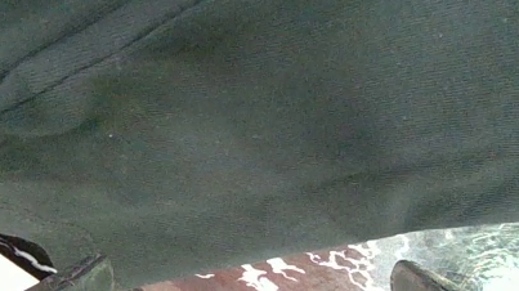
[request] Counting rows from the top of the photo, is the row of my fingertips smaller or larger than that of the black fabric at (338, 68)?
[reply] Larger.
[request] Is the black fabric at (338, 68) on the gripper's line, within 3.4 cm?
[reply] No.
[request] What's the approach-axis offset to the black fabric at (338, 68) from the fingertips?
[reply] 21 mm.
